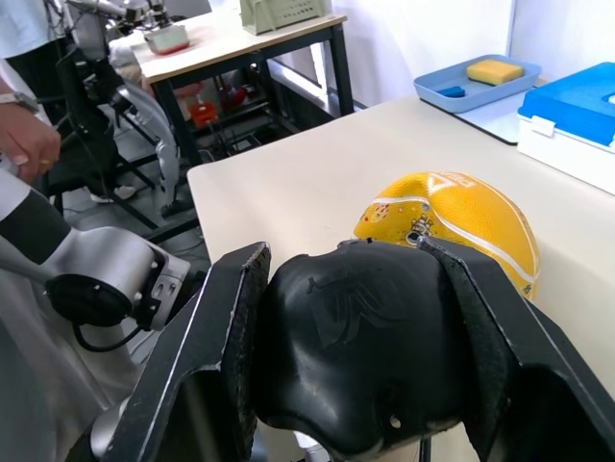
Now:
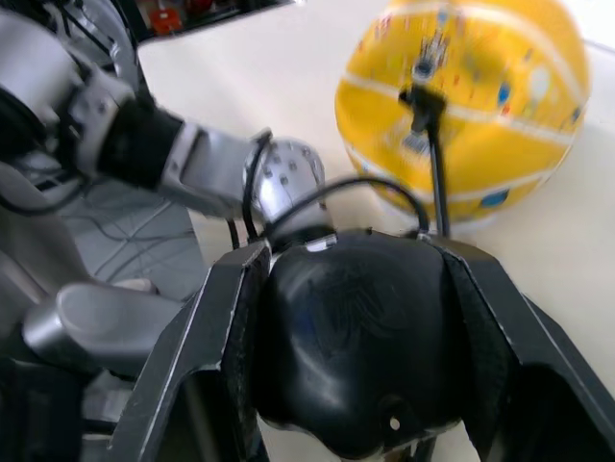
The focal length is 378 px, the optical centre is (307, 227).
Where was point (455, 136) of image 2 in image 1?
hidden
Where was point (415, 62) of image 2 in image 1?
[404, 230]
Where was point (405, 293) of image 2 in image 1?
on the gripper
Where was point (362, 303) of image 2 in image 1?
on the gripper
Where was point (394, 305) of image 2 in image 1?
on the gripper
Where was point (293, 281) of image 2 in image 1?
on the gripper
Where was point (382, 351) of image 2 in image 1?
on the gripper
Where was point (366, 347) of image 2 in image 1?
on the gripper
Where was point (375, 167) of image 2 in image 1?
hidden
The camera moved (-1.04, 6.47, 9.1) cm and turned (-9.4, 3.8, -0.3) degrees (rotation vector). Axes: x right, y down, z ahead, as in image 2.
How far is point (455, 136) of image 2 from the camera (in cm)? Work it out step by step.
Same point in image 1: hidden, so can't triangulate
Depth ≈ 25.1 cm
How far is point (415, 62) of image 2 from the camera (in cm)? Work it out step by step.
Same point in image 1: (404, 230)
Lens distortion: small
With the camera's turn undone = (404, 230) rotated by (9.4, -3.8, 0.3) degrees = (379, 168)
Shift in y = 168 − 62 = 106 px
Pixels from centre = 168 − 227 = -59 px
Depth = (focal length × move down − pixels from centre × move ahead) ÷ shift = (378 × 6.47 − (-59) × 9.1) ÷ 106 = (2445.66 − (-536.9)) ÷ 106 = 2982.56 ÷ 106 = 28.1 cm
